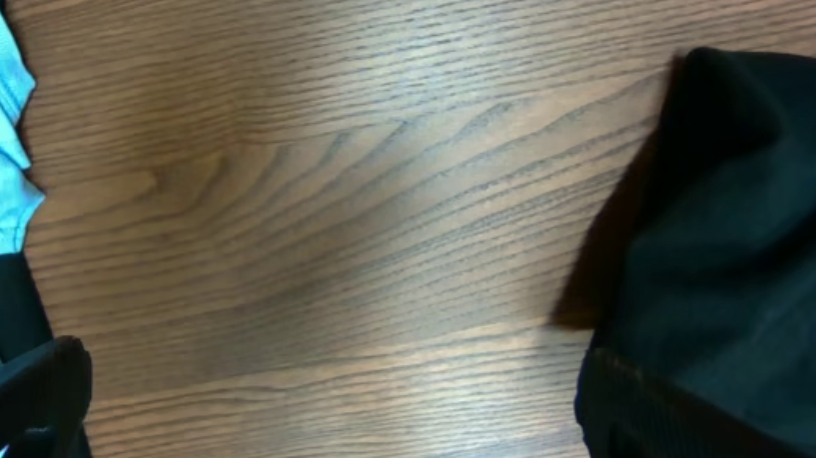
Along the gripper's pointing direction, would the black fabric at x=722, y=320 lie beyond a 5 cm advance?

Yes

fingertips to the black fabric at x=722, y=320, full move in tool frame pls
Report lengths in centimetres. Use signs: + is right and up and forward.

+17.7, -8.6, +11.1

